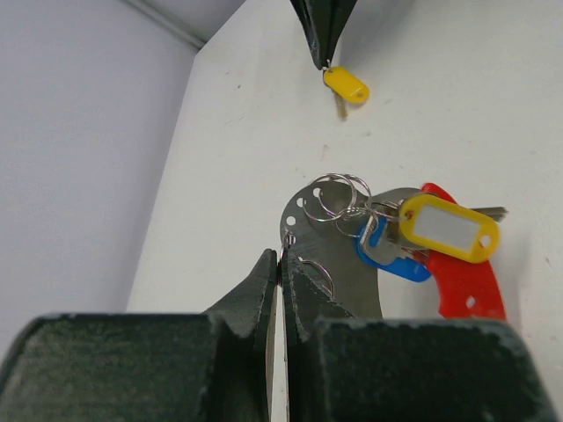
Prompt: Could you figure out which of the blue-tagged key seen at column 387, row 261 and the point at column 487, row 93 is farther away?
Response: point at column 487, row 93

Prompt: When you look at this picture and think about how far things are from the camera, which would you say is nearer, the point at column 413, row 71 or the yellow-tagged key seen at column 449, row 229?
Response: yellow-tagged key seen at column 449, row 229

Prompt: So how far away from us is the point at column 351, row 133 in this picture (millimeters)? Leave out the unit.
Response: 308

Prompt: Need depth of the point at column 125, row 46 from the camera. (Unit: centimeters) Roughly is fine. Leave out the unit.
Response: 72

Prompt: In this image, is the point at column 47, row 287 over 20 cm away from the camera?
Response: Yep

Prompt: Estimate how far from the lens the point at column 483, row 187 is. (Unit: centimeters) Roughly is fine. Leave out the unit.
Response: 20

